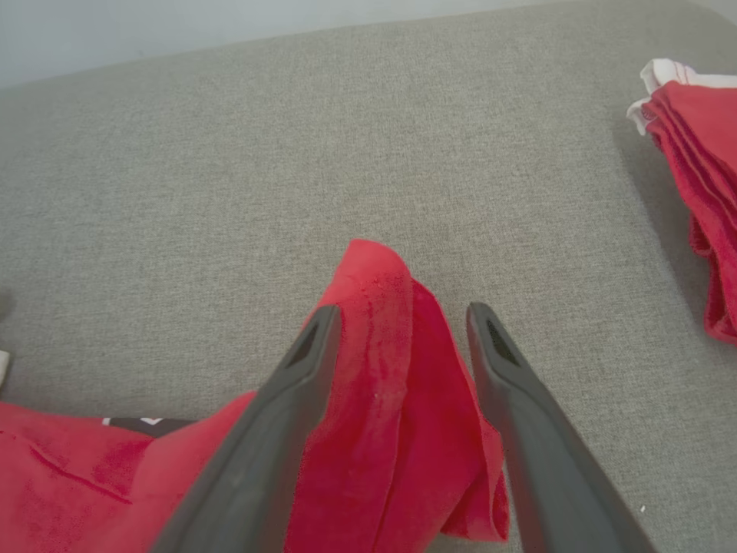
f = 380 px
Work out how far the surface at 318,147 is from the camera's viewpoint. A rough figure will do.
24 centimetres
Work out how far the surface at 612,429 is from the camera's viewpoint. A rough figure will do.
14 centimetres
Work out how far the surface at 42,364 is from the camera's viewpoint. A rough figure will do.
20 centimetres
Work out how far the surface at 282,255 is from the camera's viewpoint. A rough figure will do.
20 centimetres
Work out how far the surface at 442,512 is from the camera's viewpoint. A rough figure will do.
12 centimetres
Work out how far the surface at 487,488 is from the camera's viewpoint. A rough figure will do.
12 centimetres
